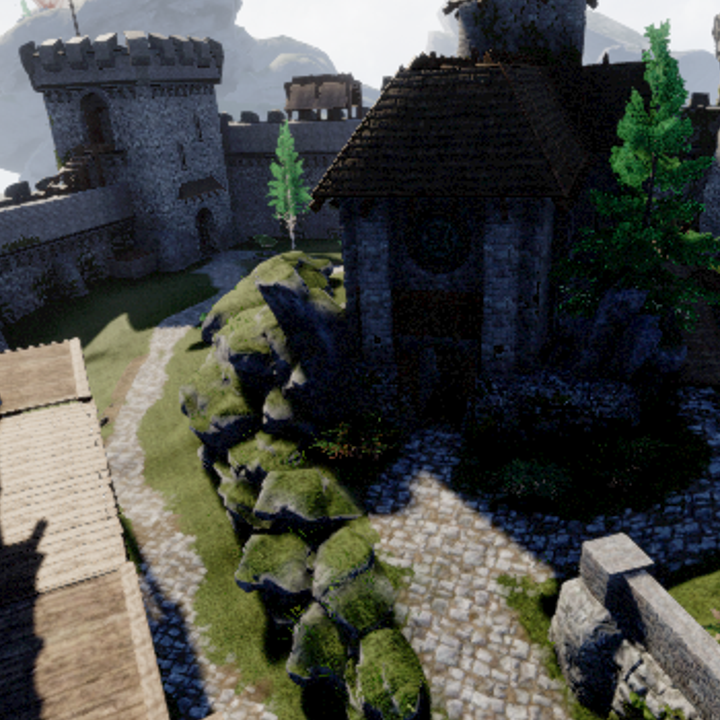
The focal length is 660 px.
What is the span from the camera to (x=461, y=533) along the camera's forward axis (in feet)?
55.6

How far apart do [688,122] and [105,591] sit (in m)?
18.1

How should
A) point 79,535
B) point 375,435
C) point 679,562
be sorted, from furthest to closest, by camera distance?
point 375,435
point 679,562
point 79,535

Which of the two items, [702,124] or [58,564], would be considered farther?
[702,124]

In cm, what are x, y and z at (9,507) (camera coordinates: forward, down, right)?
(1311, 292, -693)

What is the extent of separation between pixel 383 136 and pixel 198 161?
4219 centimetres

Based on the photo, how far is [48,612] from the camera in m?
10.1

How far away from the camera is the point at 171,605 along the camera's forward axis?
1844 centimetres

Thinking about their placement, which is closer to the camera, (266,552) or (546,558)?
(546,558)

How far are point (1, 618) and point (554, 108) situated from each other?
22660 millimetres

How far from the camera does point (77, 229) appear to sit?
4925 centimetres

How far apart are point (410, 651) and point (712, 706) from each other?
240 inches

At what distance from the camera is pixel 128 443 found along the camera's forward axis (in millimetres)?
27049

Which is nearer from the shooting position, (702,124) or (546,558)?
(546,558)

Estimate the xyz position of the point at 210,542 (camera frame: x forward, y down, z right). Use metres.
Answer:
(20.45, 5.69, -4.64)

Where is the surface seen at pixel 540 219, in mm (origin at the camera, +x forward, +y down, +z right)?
(17887, -3806, 4889)

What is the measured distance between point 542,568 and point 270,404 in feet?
31.8

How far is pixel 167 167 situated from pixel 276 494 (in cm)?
4195

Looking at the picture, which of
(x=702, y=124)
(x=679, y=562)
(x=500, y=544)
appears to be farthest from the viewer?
(x=702, y=124)

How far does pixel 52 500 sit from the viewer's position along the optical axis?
13224 millimetres

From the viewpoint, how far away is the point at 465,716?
12932mm

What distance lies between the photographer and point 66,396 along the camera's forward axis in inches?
694

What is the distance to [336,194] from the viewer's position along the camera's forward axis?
1914cm
